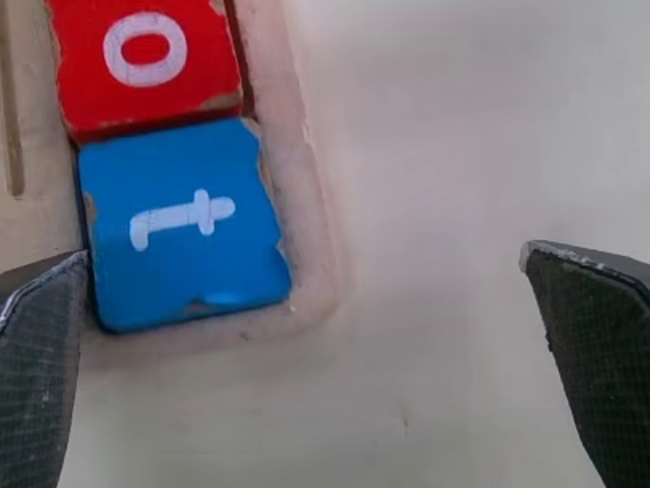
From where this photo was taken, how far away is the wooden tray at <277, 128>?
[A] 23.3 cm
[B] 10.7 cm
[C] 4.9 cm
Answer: B
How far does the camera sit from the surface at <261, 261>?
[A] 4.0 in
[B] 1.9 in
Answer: A
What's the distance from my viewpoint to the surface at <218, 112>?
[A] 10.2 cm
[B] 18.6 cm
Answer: A
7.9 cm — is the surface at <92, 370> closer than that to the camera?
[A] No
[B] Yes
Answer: A
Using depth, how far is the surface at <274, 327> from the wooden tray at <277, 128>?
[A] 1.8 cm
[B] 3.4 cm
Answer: B
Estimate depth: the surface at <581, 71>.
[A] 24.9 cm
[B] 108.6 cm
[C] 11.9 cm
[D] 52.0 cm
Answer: C
